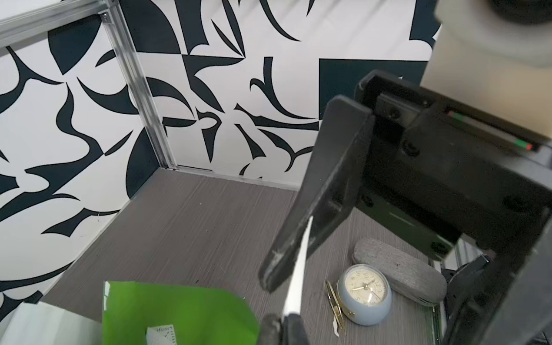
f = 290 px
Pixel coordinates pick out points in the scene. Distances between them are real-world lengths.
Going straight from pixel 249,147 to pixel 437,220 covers 684 millimeters.
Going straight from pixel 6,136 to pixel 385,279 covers 704 millimeters.
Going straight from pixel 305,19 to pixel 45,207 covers 634 millimeters.
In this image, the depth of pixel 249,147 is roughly 802 millimeters.
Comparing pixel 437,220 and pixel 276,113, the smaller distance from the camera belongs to pixel 437,220.
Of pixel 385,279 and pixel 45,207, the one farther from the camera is pixel 45,207.
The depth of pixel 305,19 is 561 millimeters.
